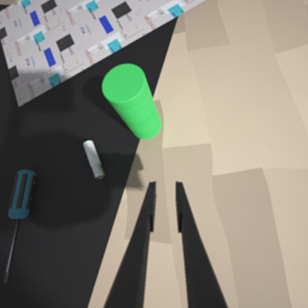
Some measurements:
The cylinder or the sheet of paper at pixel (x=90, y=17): which one is nearer the fingertips? Tell me briefly.
Answer:
closer: the cylinder
how far do the fingers have to go forward to get to the battery
Tell me briefly.
Answer:
That'd be 0.063 m.
how far sideways is the battery from the tool tip
Tell me briefly.
Answer:
0.076 m to the left, approximately.
